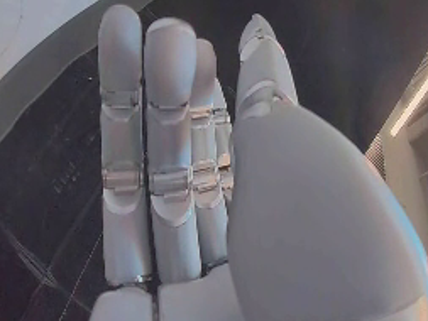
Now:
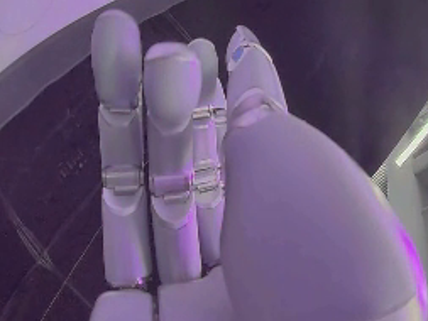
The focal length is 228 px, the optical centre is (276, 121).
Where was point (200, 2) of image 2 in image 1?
out of view
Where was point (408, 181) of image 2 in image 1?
[404, 150]
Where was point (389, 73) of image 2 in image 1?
[377, 45]
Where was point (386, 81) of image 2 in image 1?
[374, 53]
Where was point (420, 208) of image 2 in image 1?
[417, 176]
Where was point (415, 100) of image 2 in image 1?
[405, 69]
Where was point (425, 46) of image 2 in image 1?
[412, 14]
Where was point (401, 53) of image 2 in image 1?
[388, 23]
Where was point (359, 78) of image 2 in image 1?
[347, 53]
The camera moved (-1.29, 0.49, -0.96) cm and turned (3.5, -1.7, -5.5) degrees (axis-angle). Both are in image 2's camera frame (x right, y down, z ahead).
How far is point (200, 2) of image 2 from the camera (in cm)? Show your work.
Same point in image 1: out of view, so can't triangulate
Depth by eye ~ 97.1 cm
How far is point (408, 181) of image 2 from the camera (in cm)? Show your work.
Same point in image 1: (404, 150)
Lens distortion: too large to triangulate
Depth by eye ~ 248.6 cm
